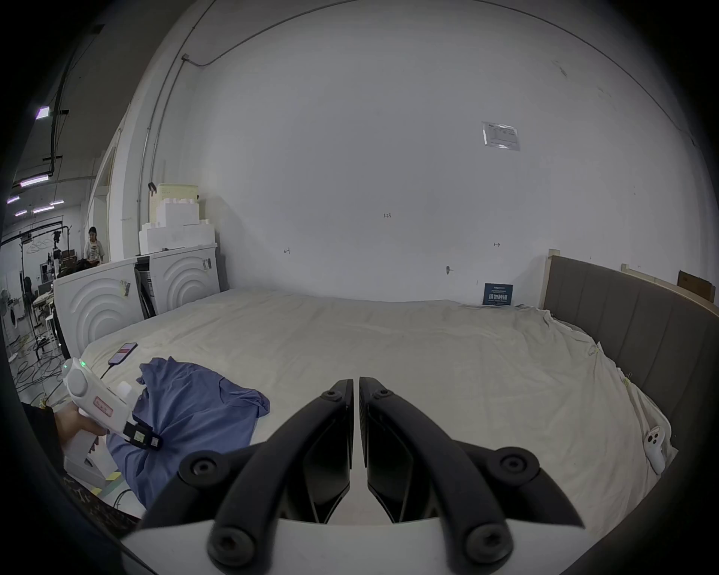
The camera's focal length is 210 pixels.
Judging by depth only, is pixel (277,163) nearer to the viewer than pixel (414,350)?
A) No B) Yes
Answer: A
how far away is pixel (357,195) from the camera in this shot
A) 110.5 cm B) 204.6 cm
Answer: A
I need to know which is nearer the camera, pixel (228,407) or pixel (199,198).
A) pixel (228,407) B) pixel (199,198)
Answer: A
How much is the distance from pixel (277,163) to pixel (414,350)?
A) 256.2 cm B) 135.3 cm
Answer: B
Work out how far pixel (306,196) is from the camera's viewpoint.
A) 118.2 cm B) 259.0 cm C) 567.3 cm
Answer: A
